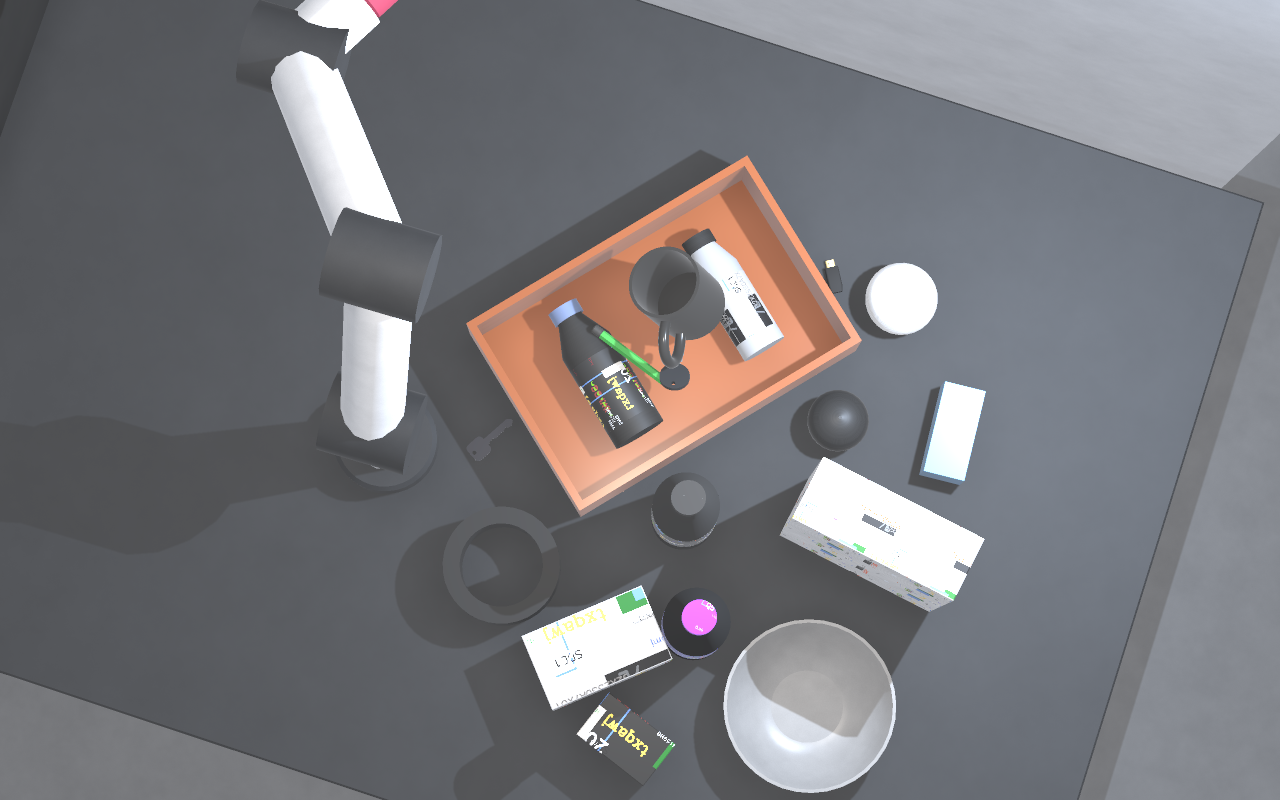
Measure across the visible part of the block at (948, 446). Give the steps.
True span ≈ 8.9 cm
Endpoints: (941, 479), (963, 386)
Span in the image = √((963 - 941)² + (479 - 386)²) = 96 px
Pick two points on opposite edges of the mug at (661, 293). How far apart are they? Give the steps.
True span ≈ 9.1 cm
Endpoints: (634, 266), (703, 335)
Span in the image = √((703 - 634)² + (335 - 266)²) = 98 px
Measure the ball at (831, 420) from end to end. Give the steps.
True span ≈ 5.6 cm
Endpoints: (807, 420), (868, 420)
Span in the image = 868 - 807 = 61 px
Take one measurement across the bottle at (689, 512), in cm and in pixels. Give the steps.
True span ≈ 5.8 cm
Endpoints: (653, 500), (716, 521)
Span in the image = √((716 - 653)² + (521 - 500)²) = 66 px
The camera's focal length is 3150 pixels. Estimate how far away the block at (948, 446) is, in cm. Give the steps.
Distance = focal length × true span / span in the image = 3150 × 8.9 / 96 = 292.0 cm
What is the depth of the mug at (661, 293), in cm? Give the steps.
Distance = focal length × true span / span in the image = 3150 × 9.1 / 98 = 292.5 cm
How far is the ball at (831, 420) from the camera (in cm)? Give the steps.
Distance = focal length × true span / span in the image = 3150 × 5.6 / 61 = 289.2 cm
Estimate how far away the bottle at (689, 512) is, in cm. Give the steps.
Distance = focal length × true span / span in the image = 3150 × 5.8 / 66 = 276.8 cm
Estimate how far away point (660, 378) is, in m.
2.875
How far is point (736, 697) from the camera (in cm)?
287.8
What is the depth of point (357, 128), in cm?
254.2
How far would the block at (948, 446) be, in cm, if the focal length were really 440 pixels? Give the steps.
Distance = focal length × true span / span in the image = 440 × 8.9 / 96 = 40.8 cm
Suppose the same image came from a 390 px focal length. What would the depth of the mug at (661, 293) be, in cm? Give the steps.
Distance = focal length × true span / span in the image = 390 × 9.1 / 98 = 36.2 cm
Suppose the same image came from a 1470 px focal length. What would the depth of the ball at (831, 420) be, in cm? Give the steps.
Distance = focal length × true span / span in the image = 1470 × 5.6 / 61 = 135.0 cm
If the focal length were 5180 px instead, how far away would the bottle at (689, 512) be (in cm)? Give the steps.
Distance = focal length × true span / span in the image = 5180 × 5.8 / 66 = 455.2 cm
